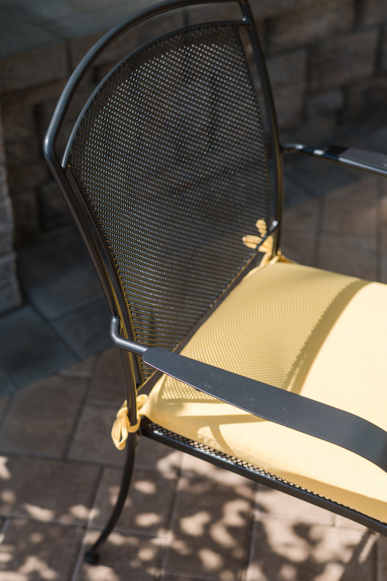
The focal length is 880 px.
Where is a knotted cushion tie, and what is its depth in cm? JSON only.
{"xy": [124, 422], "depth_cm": 130.5}
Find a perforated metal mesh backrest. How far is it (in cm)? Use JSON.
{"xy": [175, 174], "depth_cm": 132.5}
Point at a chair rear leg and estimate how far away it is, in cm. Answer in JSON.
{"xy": [120, 498], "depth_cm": 145.5}
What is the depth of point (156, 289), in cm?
131.2
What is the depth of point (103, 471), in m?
1.717
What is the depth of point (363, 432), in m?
1.086
